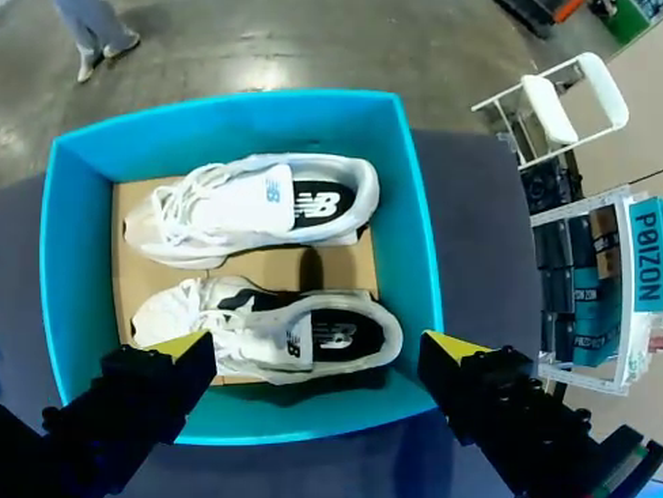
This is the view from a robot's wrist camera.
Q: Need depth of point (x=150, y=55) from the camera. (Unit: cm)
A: roughly 110.7 cm
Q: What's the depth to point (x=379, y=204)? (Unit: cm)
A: roughly 32.4 cm
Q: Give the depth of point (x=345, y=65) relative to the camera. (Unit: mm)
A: roughly 1297 mm
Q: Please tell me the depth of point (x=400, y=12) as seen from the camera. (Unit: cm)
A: roughly 143.9 cm
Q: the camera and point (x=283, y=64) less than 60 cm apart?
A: no
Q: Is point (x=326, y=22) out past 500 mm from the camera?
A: yes
